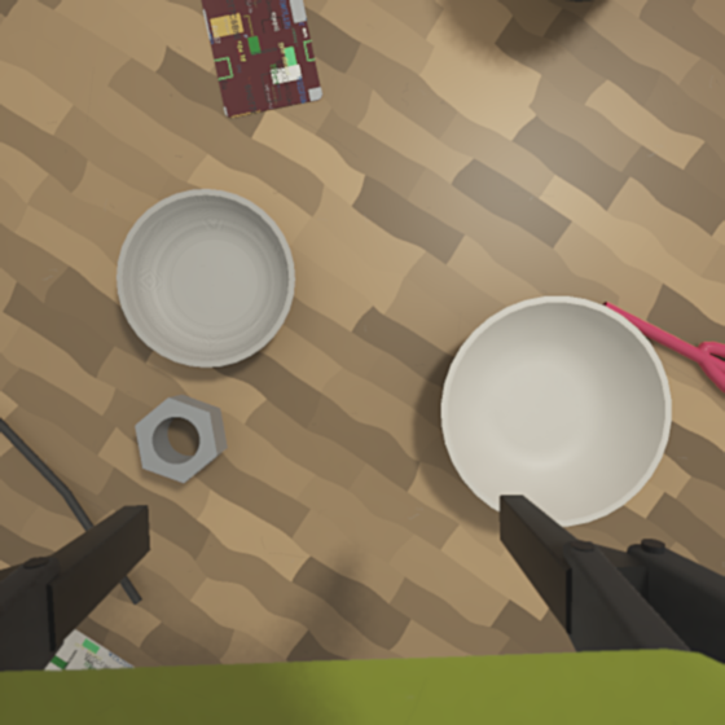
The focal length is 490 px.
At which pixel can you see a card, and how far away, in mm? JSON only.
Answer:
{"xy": [262, 55], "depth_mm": 266}

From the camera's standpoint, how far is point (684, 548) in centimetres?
27.4

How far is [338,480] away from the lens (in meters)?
0.271

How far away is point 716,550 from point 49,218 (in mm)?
413

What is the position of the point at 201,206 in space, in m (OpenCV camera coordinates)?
(-0.084, -0.081, 0.255)

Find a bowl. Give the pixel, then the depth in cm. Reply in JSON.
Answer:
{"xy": [557, 408], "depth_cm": 26.8}

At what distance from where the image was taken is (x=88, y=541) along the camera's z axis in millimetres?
120

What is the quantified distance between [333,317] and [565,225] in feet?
0.452

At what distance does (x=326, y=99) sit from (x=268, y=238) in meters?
0.086

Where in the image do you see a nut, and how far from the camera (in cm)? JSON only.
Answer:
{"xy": [159, 443], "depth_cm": 25.8}

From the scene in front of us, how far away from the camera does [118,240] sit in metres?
0.268

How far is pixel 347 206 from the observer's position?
26.9 centimetres

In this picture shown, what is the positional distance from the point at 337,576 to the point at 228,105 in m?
0.266

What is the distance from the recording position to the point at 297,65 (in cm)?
26.7

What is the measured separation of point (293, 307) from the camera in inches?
10.61

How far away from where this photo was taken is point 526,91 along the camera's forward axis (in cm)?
26.9

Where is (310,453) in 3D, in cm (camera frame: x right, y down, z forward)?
(-2.9, 5.1, 27.1)
